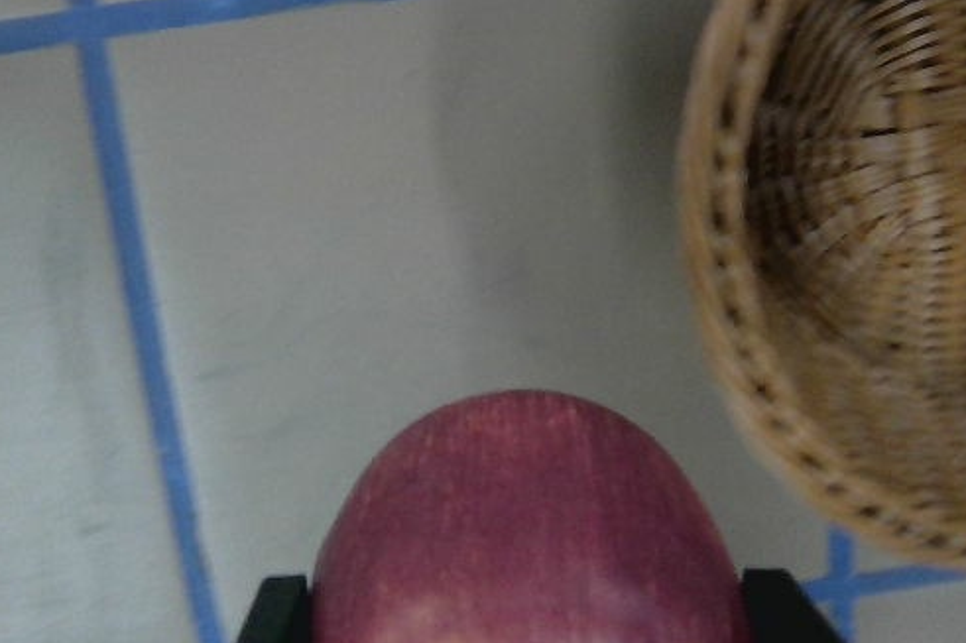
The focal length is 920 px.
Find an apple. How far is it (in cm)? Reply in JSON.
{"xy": [526, 584], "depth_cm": 13.7}
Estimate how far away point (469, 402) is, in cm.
17.6
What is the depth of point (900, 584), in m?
0.348
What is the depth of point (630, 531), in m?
0.146
